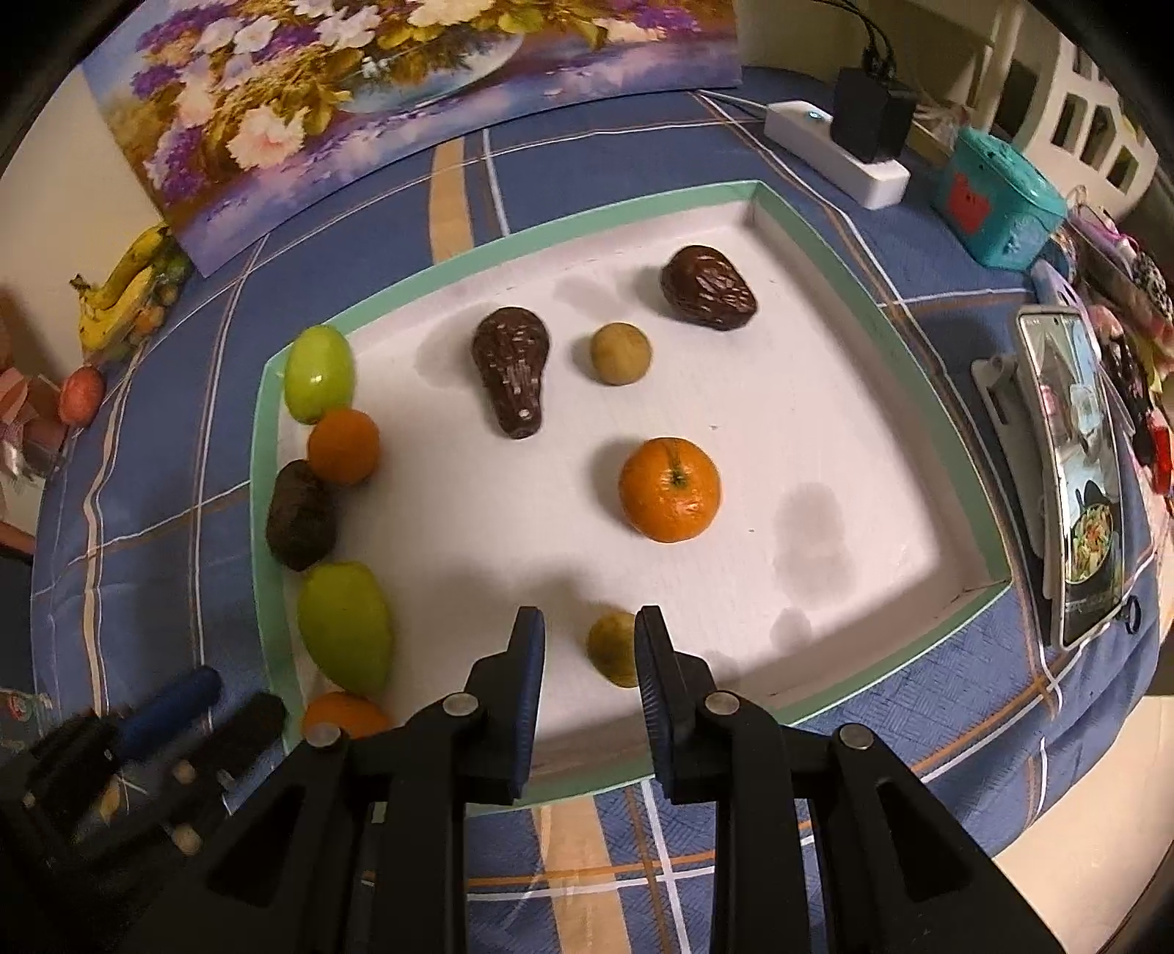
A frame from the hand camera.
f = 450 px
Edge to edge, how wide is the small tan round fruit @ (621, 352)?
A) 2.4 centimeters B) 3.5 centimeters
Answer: A)
